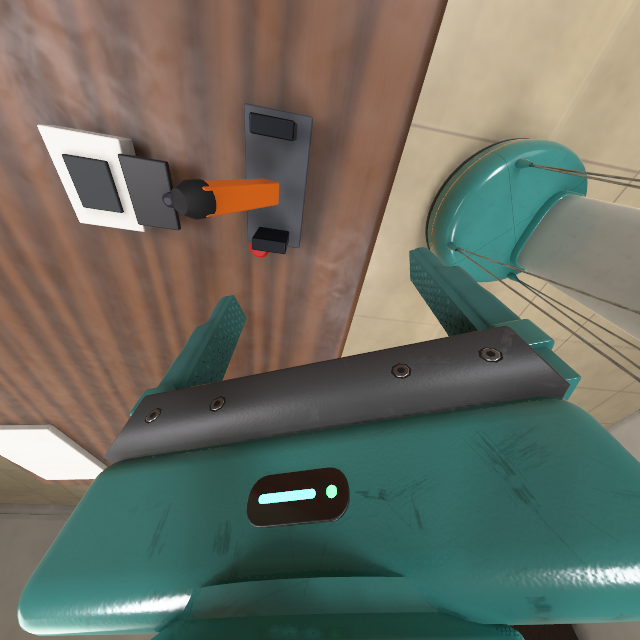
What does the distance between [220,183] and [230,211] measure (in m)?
0.022

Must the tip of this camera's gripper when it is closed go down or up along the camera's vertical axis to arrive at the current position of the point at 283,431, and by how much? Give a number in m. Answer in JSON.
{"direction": "down", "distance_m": 0.047}

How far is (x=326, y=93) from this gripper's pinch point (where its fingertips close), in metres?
0.244

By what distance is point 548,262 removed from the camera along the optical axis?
2.758ft

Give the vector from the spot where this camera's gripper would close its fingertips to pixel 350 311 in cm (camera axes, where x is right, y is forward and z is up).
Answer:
(5.5, 27.8, -0.6)

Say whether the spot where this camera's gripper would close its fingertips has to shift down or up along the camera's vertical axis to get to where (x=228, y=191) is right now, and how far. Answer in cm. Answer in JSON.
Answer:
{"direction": "up", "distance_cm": 8.6}

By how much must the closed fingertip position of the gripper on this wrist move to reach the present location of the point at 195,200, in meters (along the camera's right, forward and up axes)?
(-0.093, 0.024, 0.068)

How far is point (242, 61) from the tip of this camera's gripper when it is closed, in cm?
26.6

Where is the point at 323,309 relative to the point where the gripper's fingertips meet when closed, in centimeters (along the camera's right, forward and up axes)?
(0.6, 27.3, -0.2)

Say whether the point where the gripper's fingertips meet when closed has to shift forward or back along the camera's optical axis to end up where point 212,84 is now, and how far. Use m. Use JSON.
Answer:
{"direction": "forward", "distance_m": 0.096}

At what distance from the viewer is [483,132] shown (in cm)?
90.7

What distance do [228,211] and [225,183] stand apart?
0.022 meters

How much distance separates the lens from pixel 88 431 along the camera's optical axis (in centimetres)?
66.9

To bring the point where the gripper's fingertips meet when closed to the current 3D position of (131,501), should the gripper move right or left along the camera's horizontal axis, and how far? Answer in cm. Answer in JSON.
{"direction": "left", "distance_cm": 4.0}

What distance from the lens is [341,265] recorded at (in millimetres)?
373

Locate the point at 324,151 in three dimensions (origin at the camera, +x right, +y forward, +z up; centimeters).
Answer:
(0.5, 28.4, 20.2)

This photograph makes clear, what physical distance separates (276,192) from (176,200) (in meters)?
0.104

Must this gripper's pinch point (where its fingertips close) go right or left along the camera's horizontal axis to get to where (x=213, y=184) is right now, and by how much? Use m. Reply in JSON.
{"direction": "left", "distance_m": 0.086}

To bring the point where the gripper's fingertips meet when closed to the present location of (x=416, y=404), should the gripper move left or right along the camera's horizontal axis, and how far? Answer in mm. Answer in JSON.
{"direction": "right", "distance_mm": 20}

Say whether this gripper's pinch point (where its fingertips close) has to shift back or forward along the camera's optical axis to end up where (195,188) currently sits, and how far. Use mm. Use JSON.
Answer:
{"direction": "forward", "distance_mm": 23}
